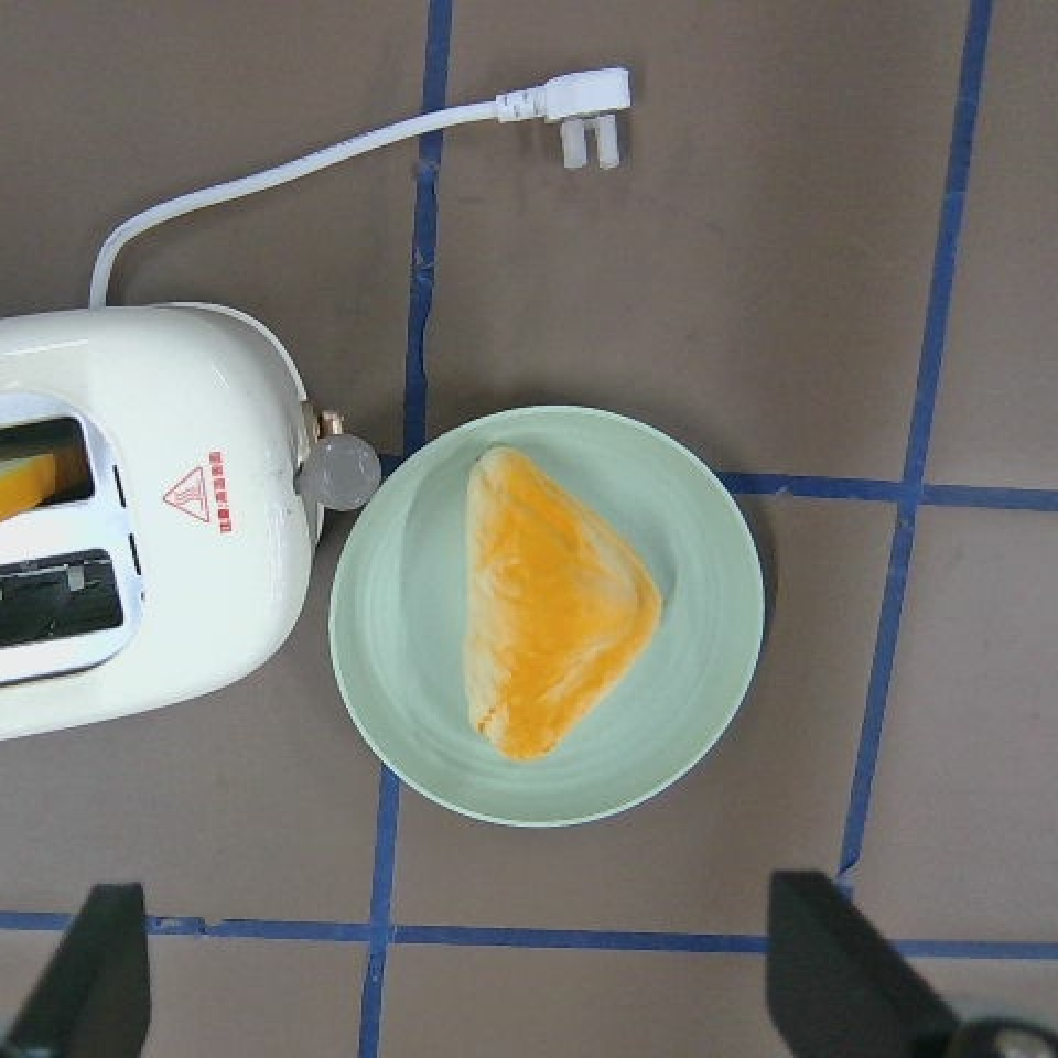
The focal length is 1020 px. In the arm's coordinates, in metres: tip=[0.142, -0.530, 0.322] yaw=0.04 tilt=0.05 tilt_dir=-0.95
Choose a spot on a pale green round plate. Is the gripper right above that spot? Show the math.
Pale green round plate: pixel (402, 574)
Spot straight below the gripper: (384, 565)
Error right in the picture ≈ 0.009 m
Error up in the picture ≈ -0.005 m
Picture right, in the arm's axes = (cos(yaw), sin(yaw)) = (cos(0.04), sin(0.04)) = (0.999, 0.040)
Picture up, in the arm's axes = (-sin(yaw), cos(yaw)) = (-0.040, 0.999)
Move = error right × picture right + error up × picture up = 0.009 × (0.999, 0.040) + (-0.005) × (-0.040, 0.999) = (0.009, -0.005) m
New position = tip + move = (0.142, -0.530) + (0.009, -0.005) = (0.151, -0.535) m
Length of the move = √(0.009² + (-0.005)²) = 0.010 m
Lined up (within 0.02 m)? 0.010 < 0.02, so yes
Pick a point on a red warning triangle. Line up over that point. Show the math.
Red warning triangle: pixel (186, 497)
Spot straight below the gripper: (384, 565)
Error right in the picture ≈ -0.064 m
Error up in the picture ≈ 0.049 m
Picture right, in the arm's axes = (cos(yaw), sin(yaw)) = (cos(0.04), sin(0.04)) = (0.999, 0.040)
Picture up, in the arm's axes = (-sin(yaw), cos(yaw)) = (-0.040, 0.999)
Move = error right × picture right + error up × picture up = -0.064 × (0.999, 0.040) + 0.049 × (-0.040, 0.999) = (-0.066, 0.046) m
New position = tip + move = (0.142, -0.530) + (-0.066, 0.046) = (0.076, -0.484) m
Length of the move = √((-0.066)² + 0.046²) = 0.080 m
Already lined up (within 0.02 m)? 0.080 ≥ 0.02, so no
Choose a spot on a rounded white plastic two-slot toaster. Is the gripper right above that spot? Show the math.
Rounded white plastic two-slot toaster: pixel (142, 589)
Spot straight below the gripper: (384, 565)
Error right in the picture ≈ -0.080 m
Error up in the picture ≈ 0.019 m (measured parallel to the ground, though from here the point appears below the landing spot)
Picture right, in the arm's axes = (cos(yaw), sin(yaw)) = (cos(0.04), sin(0.04)) = (0.999, 0.040)
Picture up, in the arm's axes = (-sin(yaw), cos(yaw)) = (-0.040, 0.999)
Move = error right × picture right + error up × picture up = -0.080 × (0.999, 0.040) + 0.019 × (-0.040, 0.999) = (-0.081, 0.016) m
New position = tip + move = (0.142, -0.530) + (-0.081, 0.016) = (0.061, -0.514) m
Length of the move = √((-0.081)² + 0.016²) = 0.083 m
Lined up (within 0.02 m)? 0.083 ≥ 0.02, so no
